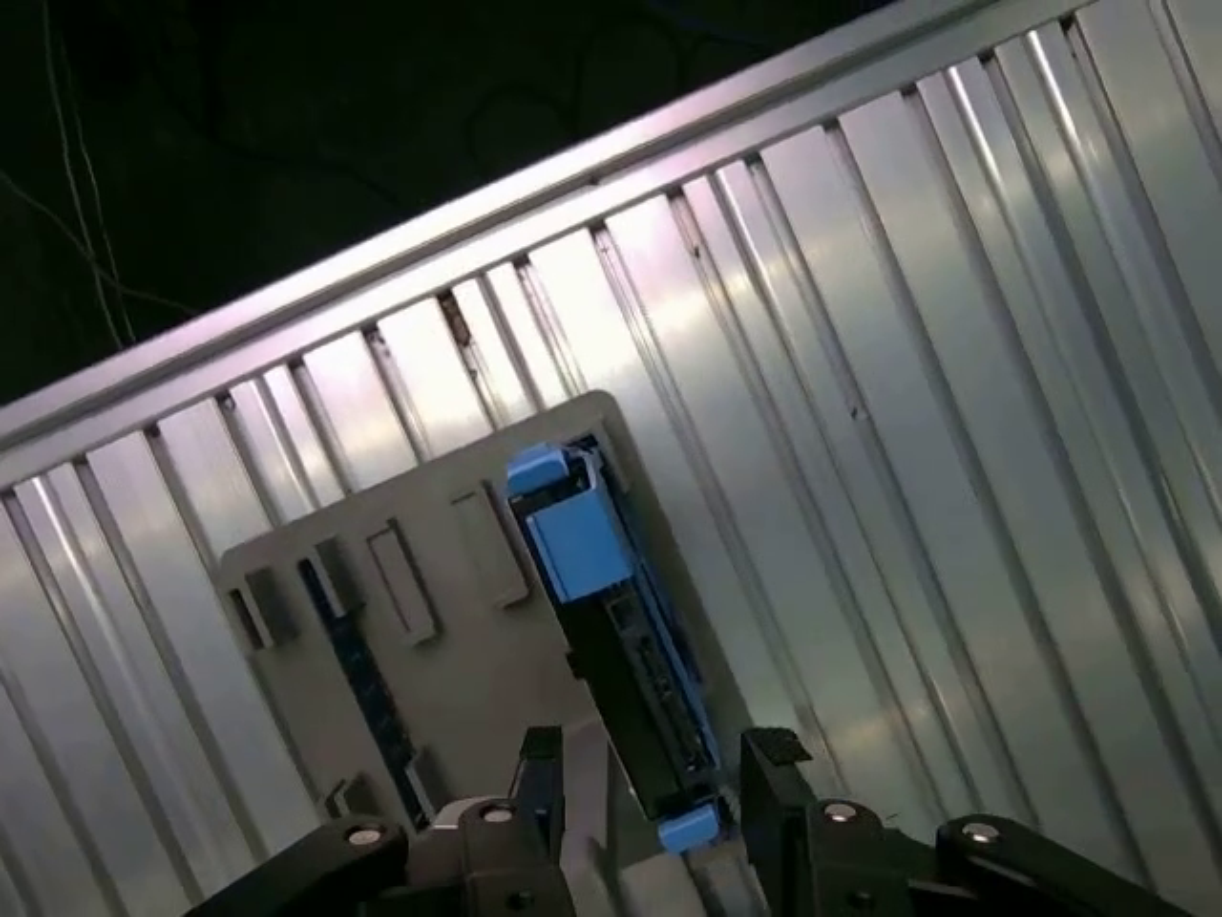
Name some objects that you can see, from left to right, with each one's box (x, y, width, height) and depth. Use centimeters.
- gray plastic board: [218, 392, 527, 429], 35.7 cm
- dark blue strip: [298, 560, 130, 269], 34.6 cm
- blue and black connector: [508, 436, 212, 416], 20.9 cm

